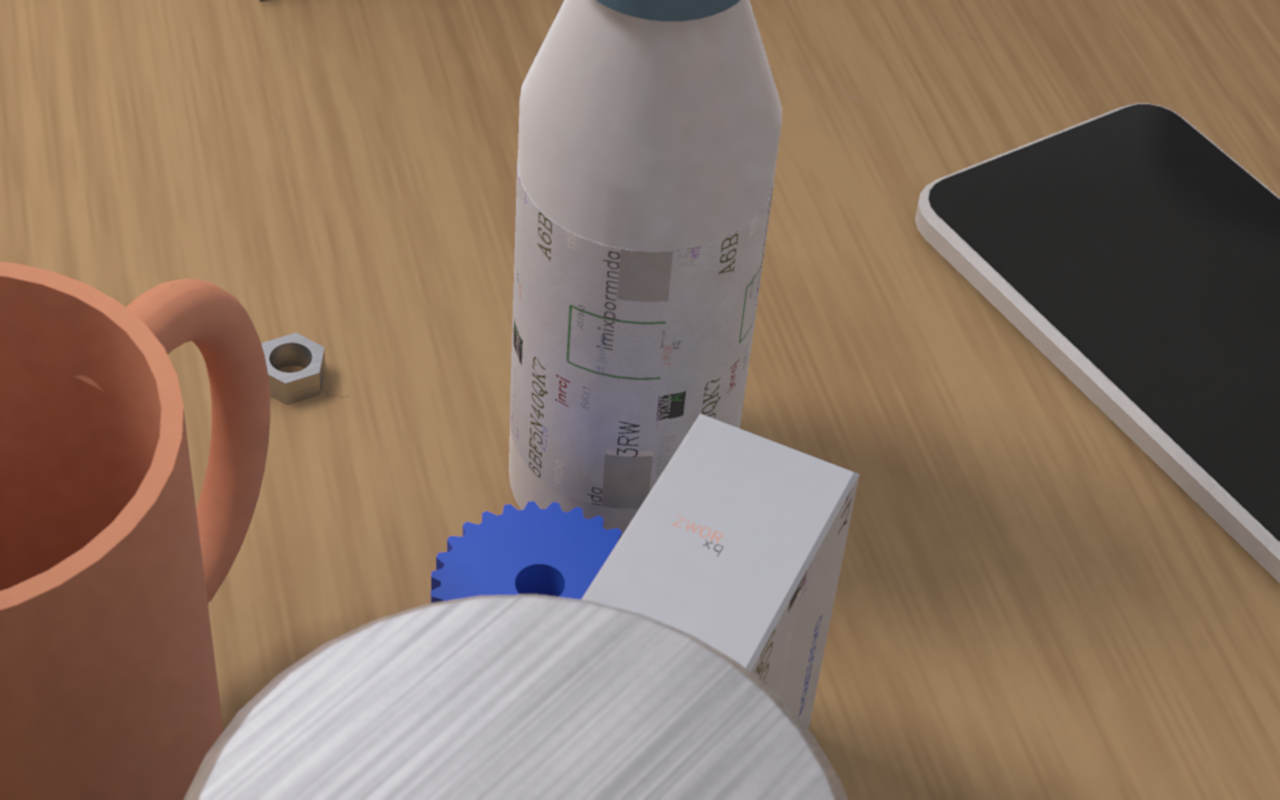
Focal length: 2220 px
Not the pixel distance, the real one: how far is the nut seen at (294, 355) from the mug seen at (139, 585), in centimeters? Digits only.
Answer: 16.7
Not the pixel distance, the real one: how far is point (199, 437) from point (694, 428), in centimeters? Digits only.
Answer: 13.2
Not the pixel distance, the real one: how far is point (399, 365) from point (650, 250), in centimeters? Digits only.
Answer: 10.7
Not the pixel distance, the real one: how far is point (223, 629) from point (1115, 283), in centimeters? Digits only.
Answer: 20.7
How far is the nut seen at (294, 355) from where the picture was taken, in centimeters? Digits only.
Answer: 46.2
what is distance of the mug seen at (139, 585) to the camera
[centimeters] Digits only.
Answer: 29.9
